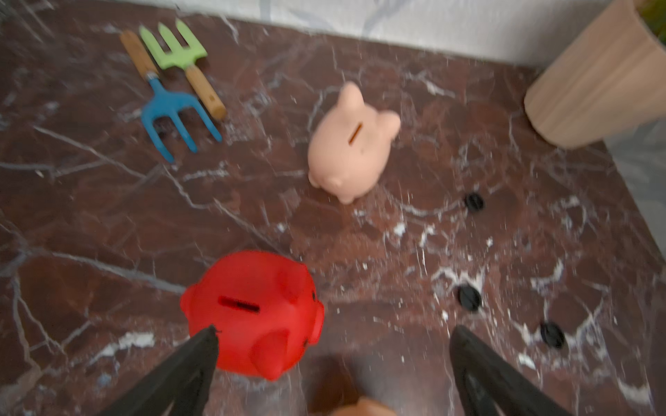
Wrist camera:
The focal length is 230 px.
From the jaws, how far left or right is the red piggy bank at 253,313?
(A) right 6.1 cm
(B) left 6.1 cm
B
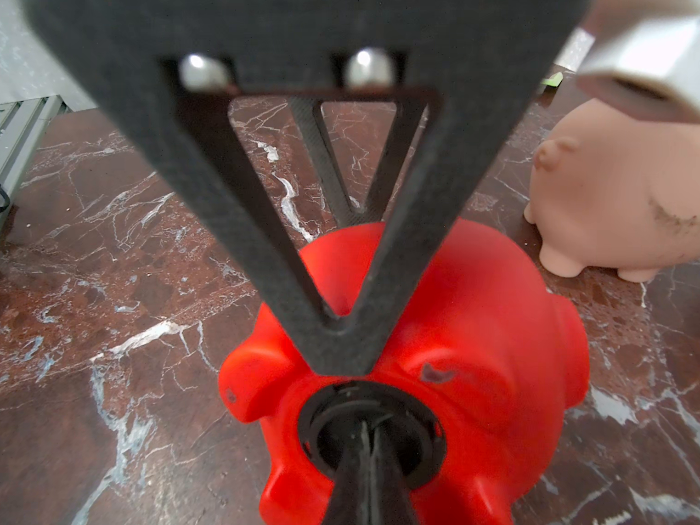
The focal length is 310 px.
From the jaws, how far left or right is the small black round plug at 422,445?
right 1.5 cm
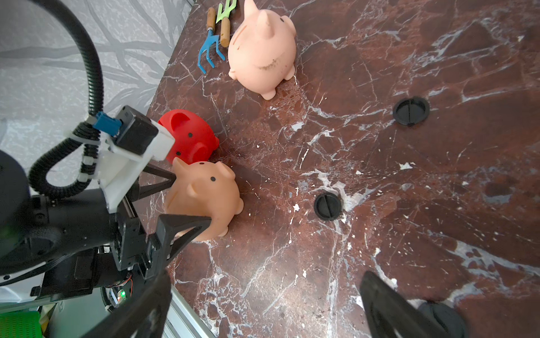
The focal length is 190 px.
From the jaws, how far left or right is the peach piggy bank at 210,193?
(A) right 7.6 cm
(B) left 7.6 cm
B
